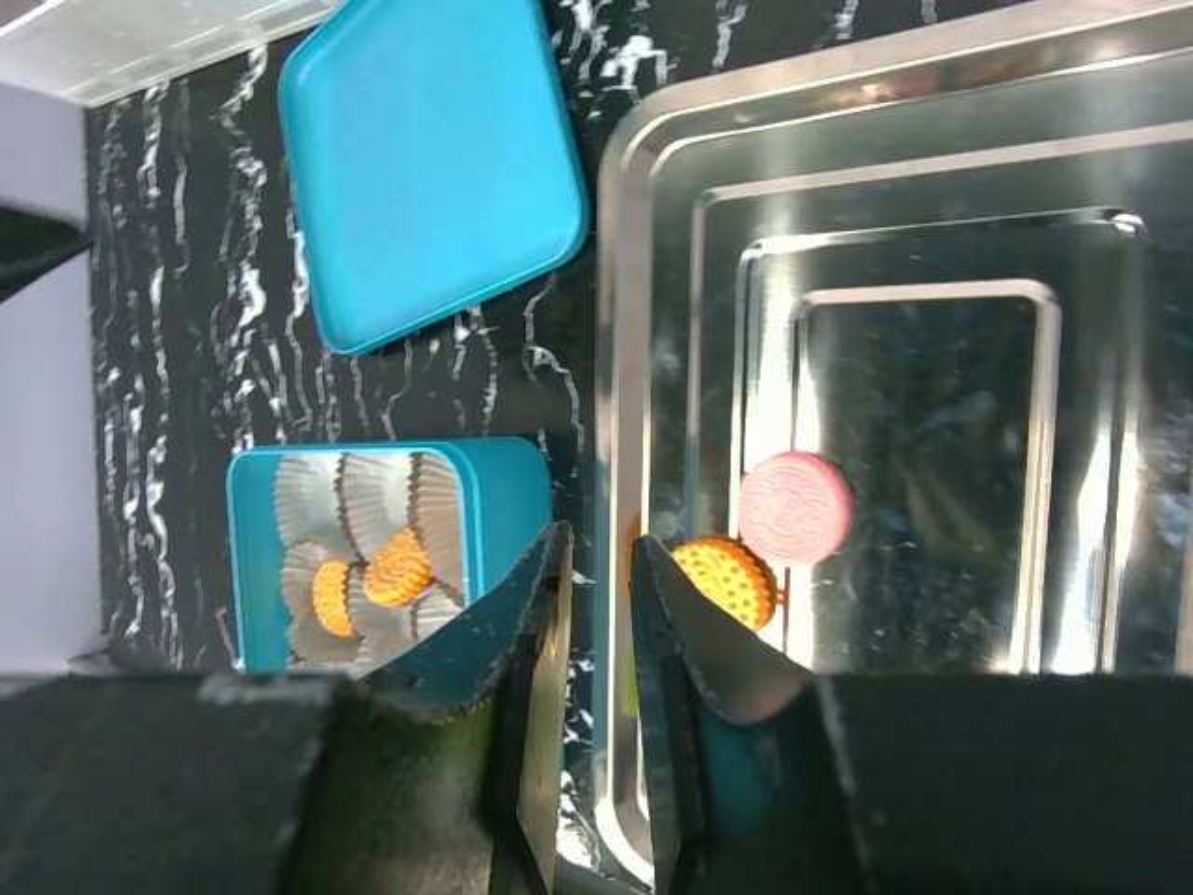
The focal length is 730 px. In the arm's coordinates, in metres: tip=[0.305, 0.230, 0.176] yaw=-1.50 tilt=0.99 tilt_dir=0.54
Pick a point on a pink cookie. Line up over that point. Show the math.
Pink cookie: pixel (796, 511)
Spot straight below the gripper: (828, 494)
Gap right in the picture ~ -0.013 m
Gap up in the picture ~ -0.007 m
Picture right, in the arm's axes = (cos(yaw), sin(yaw)) = (cos(-1.50), sin(-1.50)) = (0.071, -0.997)
Picture up, in the arm's axes = (-sin(yaw), cos(yaw)) = (0.997, 0.071)
Move = gap right * picture right + gap up * picture up = -0.013 * (0.071, -0.997) + (-0.007) * (0.997, 0.071) = (-0.008, 0.012) m
Target = tip + move = (0.305, 0.230) + (-0.008, 0.012) = (0.297, 0.242) m
Distance to move = sqrt((-0.008)**2 + 0.012**2) = 0.014 m
Already lined up (within 0.02 m)? 0.014 < 0.02, so yes
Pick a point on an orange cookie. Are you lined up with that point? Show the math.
Orange cookie: pixel (731, 577)
Spot straight below the gripper: (828, 494)
Gap right in the picture ~ -0.038 m
Gap up in the picture ~ -0.034 m
Picture right, in the arm's axes = (cos(yaw), sin(yaw)) = (cos(-1.50), sin(-1.50)) = (0.071, -0.997)
Picture up, in the arm's axes = (-sin(yaw), cos(yaw)) = (0.997, 0.071)
Move = gap right * picture right + gap up * picture up = -0.038 * (0.071, -0.997) + (-0.034) * (0.997, 0.071) = (-0.037, 0.035) m
Target = tip + move = (0.305, 0.230) + (-0.037, 0.035) = (0.268, 0.265) m
Distance to move = sqrt((-0.037)**2 + 0.035**2) = 0.051 m
Lined up (within 0.02 m)? 0.051 >= 0.02, so no
